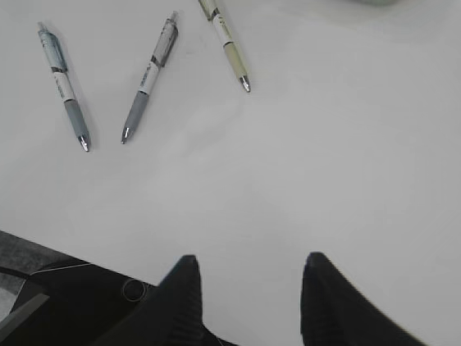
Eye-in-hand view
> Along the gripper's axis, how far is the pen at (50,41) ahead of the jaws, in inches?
13.5in
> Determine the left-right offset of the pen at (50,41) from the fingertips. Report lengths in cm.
19.7cm to the left
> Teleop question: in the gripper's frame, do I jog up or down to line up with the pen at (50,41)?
up
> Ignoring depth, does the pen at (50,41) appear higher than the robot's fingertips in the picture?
yes
